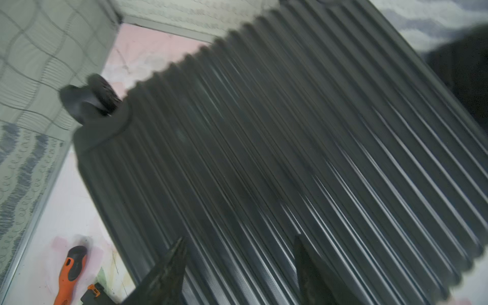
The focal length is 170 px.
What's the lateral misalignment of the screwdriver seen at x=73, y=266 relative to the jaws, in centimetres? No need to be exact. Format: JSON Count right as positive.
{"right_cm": -29}
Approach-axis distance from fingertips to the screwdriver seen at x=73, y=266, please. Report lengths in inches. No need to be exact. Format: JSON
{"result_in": 5}
